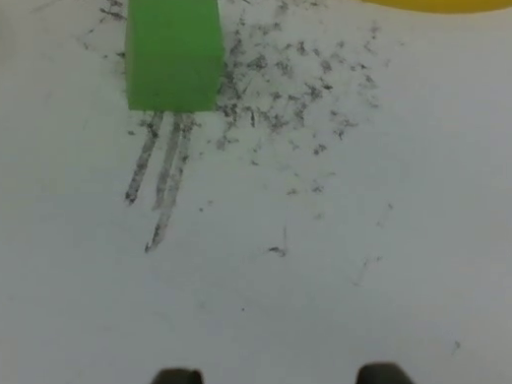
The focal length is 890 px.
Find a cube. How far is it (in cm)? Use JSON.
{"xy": [171, 17], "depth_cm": 34.2}
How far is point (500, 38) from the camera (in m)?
0.416
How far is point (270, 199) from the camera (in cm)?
34.5
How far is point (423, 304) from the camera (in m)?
0.330
